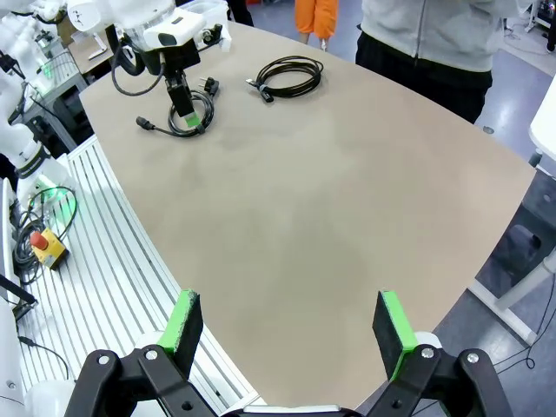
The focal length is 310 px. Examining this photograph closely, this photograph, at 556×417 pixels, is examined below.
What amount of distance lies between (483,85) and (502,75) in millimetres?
2161

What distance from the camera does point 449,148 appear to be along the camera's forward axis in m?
0.500

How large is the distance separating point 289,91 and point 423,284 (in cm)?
46.9

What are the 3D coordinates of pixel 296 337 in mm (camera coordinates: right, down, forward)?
(21, 152, 371)

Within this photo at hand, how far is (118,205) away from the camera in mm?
761

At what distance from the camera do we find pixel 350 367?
34.0 centimetres

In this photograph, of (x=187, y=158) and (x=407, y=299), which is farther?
(x=187, y=158)

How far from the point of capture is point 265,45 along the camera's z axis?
0.812 meters

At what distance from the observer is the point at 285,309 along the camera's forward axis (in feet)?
1.295

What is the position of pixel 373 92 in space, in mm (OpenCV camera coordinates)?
(201, -261, 615)

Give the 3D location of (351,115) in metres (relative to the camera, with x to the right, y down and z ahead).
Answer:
(0.140, -0.194, 0.582)

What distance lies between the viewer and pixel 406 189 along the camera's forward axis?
46.8 centimetres

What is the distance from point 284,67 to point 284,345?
0.626 meters

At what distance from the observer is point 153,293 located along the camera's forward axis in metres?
0.601

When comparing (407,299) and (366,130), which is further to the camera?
(366,130)

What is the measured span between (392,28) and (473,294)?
1.089m

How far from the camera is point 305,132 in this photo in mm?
573

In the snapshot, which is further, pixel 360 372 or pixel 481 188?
pixel 481 188

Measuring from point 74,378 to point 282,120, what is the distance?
70.5cm

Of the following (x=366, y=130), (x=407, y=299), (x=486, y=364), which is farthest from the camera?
(x=366, y=130)

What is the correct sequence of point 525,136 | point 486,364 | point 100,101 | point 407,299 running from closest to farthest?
point 486,364, point 407,299, point 100,101, point 525,136

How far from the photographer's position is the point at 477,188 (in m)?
0.447

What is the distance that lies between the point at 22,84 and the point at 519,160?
235.9 centimetres
